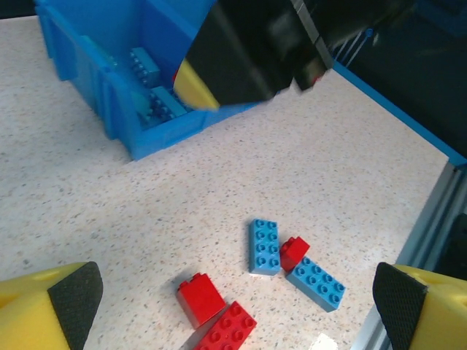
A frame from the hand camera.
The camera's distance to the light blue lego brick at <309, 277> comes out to three hundred twenty-nine millimetres.
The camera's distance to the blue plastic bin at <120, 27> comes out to four hundred fifty-four millimetres.
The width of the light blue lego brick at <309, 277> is thirty-five millimetres.
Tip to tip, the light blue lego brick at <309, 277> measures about sixty-four millimetres.
